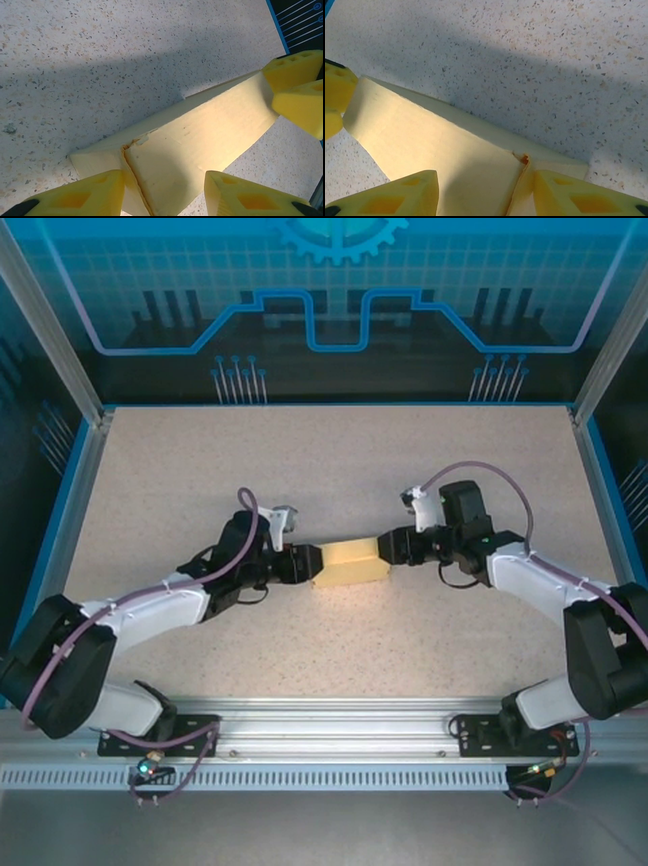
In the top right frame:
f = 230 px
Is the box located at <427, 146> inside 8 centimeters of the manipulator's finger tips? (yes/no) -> yes
